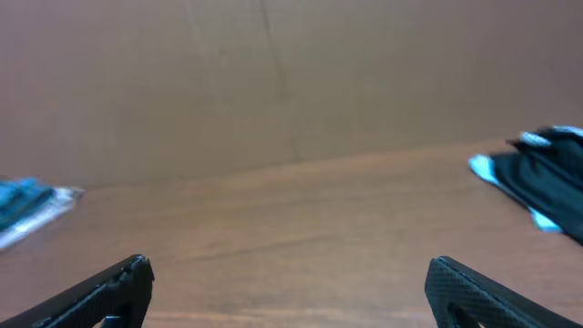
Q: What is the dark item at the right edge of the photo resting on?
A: The brown wooden surface.
Q: What's the camera's distance to the spot at pixel (x=550, y=25)?
A: About 0.482 m from the camera.
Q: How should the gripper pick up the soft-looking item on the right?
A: Pinch a raised fold gently and lift it slowly so it doesn't slip or drag.
Q: How far back from the lens is the spot at pixel (x=443, y=190)?
A: Maybe 0.446 m.
Q: Estimate, in the real 3D scene, the distance from the spot at pixel (x=513, y=198) to the spot at pixel (x=178, y=206).
A: Around 0.557 m.
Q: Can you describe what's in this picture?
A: A brown wooden surface in front of a plain beige wall, with a dark cloth-like item trimmed in light blue on the right, a blue and white item on the left, and two dark gripper fingers at the bottom.
Q: What depth would a depth sensor at the camera report for the point @ (x=551, y=175)?
A: It's 0.377 m away.
